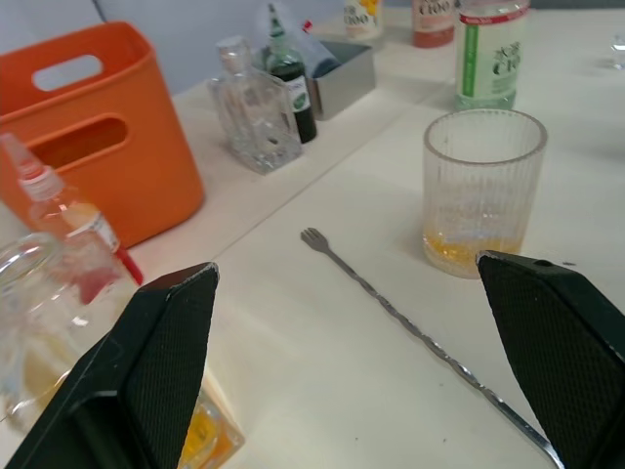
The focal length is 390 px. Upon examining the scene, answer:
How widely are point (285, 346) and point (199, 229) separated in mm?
168

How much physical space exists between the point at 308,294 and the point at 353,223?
8.1 centimetres

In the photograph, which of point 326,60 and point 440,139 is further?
point 326,60

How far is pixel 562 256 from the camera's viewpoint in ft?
0.878

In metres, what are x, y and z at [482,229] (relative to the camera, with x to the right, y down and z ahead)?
(0.106, -0.003, 0.239)

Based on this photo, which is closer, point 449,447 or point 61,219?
point 449,447

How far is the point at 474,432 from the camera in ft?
0.644

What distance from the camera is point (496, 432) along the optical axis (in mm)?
194

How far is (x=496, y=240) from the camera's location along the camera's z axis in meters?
0.246

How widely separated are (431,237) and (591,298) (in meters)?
0.208

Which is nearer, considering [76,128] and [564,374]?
[564,374]

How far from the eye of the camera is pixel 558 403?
0.070 meters

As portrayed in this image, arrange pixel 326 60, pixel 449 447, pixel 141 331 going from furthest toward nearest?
pixel 326 60 > pixel 449 447 > pixel 141 331

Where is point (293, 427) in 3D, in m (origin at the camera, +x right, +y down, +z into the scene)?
(-0.011, 0.110, 0.218)

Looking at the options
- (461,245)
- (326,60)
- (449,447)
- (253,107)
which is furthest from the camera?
(326,60)

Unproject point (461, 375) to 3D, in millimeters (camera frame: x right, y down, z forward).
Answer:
(85, 82, 220)

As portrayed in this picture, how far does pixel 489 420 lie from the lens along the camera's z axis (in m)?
0.199

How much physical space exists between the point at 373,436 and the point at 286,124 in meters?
0.305

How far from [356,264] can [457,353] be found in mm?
100

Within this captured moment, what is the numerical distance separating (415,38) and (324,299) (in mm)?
493

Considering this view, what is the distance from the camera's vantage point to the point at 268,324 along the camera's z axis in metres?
0.275

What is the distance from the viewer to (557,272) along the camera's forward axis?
0.249 feet

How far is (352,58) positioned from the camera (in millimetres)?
519
